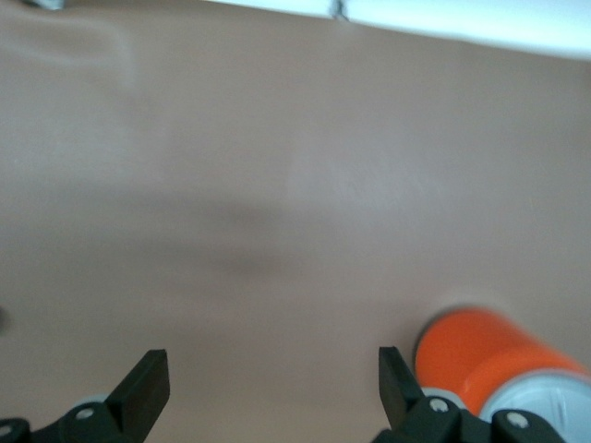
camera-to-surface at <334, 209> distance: 23.2 in.
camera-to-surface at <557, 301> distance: 22.9 in.
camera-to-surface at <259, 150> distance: 23.1 in.
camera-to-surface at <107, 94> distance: 23.3 in.
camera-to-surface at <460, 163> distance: 22.6 in.
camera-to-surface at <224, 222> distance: 23.5 in.
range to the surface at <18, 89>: 23.5 in.
